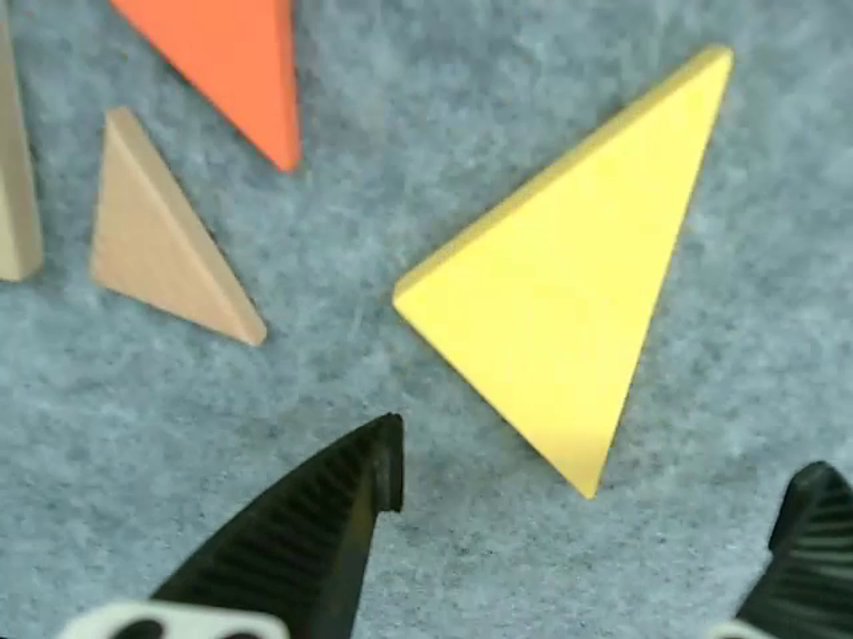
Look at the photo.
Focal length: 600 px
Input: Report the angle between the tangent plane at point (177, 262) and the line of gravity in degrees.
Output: 88
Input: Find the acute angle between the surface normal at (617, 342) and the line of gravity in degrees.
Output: 5
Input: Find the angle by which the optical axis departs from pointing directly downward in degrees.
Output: 34
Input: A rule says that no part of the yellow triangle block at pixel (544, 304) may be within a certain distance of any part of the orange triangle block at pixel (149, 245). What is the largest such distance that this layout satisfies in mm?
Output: 31
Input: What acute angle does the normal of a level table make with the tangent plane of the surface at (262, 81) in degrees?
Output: 88
